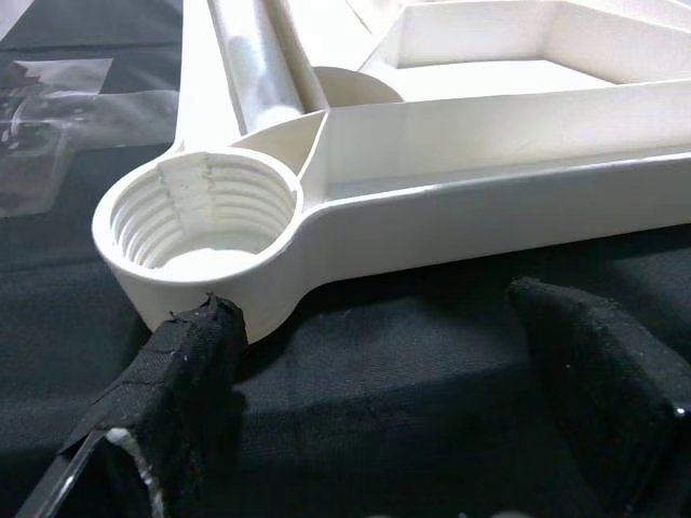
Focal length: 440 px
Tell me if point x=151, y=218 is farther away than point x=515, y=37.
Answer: no
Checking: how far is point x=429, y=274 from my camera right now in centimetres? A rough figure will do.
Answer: 15
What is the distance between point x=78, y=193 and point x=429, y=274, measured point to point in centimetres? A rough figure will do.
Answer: 13
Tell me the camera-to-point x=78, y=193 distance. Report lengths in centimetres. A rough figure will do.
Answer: 17
